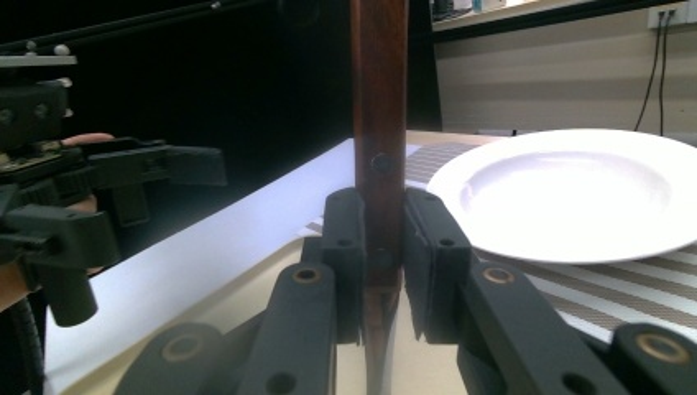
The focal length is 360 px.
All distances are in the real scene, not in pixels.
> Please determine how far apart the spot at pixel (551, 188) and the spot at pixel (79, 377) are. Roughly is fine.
44cm
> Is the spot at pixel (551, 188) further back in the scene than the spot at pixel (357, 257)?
yes
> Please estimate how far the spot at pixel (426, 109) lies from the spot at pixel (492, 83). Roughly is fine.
41cm
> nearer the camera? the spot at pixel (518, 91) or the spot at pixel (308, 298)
the spot at pixel (308, 298)
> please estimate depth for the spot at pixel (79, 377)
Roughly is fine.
29cm
